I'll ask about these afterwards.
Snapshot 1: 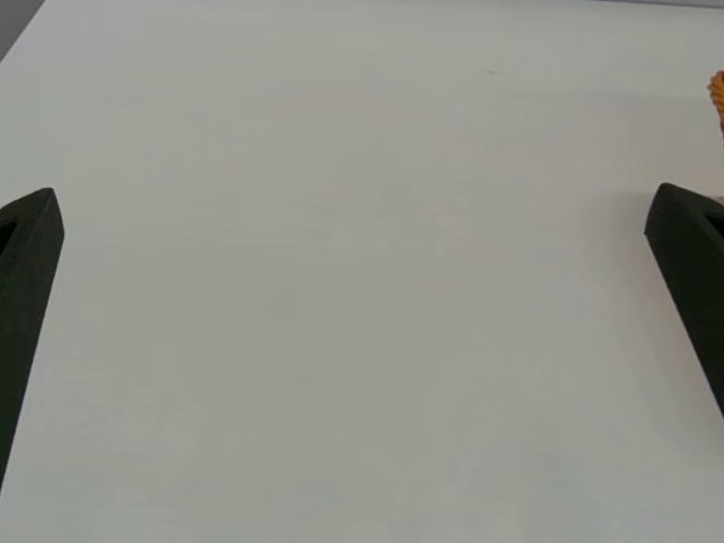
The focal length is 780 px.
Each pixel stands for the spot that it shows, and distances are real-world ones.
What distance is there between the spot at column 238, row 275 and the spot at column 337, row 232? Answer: approx. 6.7 cm
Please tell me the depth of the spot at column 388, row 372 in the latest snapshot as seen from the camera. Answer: approx. 37.8 cm
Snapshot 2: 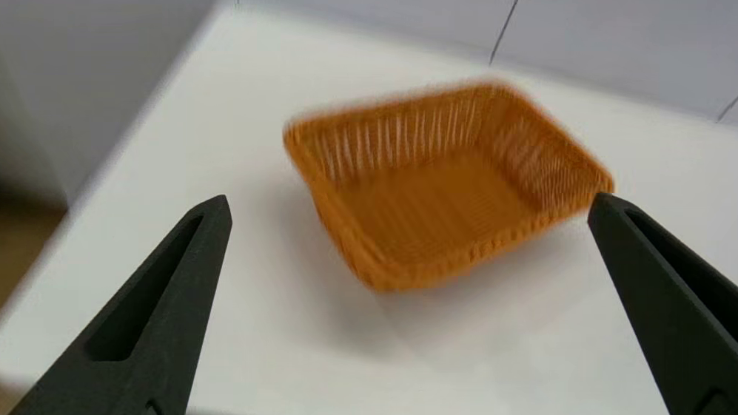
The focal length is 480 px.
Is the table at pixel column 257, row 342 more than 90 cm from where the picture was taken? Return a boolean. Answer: false
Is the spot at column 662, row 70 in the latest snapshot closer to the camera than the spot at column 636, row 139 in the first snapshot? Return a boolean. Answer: false
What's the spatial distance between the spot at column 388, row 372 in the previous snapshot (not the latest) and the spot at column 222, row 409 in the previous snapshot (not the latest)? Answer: approx. 8.1 cm
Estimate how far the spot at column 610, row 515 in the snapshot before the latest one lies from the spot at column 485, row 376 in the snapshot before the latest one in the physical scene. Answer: approx. 8.3 cm
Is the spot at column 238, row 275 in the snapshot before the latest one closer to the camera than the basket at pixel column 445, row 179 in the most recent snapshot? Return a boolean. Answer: true
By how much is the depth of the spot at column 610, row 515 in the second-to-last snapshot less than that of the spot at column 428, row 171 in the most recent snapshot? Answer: 21.5 cm
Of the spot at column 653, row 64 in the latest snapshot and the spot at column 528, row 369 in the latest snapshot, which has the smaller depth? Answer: the spot at column 528, row 369 in the latest snapshot
